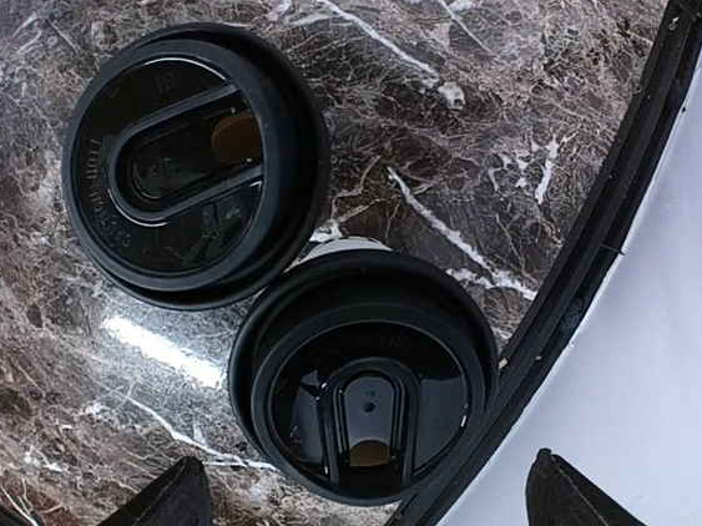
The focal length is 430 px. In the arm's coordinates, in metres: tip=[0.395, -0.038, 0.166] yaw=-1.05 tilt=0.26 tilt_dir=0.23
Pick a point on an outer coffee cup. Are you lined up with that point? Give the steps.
Outer coffee cup: at (365, 373)
Spot straight below the gripper: (363, 422)
Gap right in the image ≈ 0.001 m
Gap up in the image ≈ 0.016 m
Image right, in the arm's axes = (cos(yaw), sin(yaw)) = (cos(-1.05), sin(-1.05)) = (0.498, -0.867)
Image up, in the arm's axes = (-sin(yaw), cos(yaw)) = (0.867, 0.498)
Move = gap right × image right + gap up × image up = 0.001 × (0.498, -0.867) + 0.016 × (0.867, 0.498) = (0.014, 0.007) m
Goal = tip + move = (0.395, -0.038) + (0.014, 0.007) = (0.409, -0.031) m
Length of the move = √(0.014² + 0.007²) = 0.016 m
Lined up (within 0.02 m)? 0.016 < 0.02, so yes
